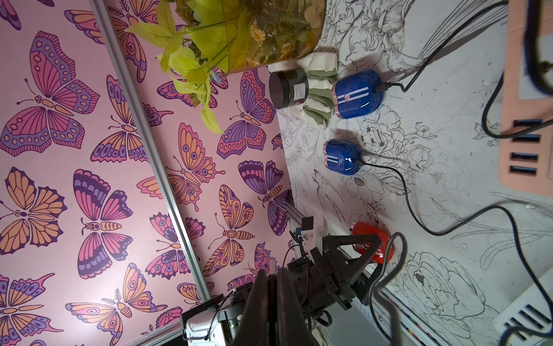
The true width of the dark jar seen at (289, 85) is 0.08 m.
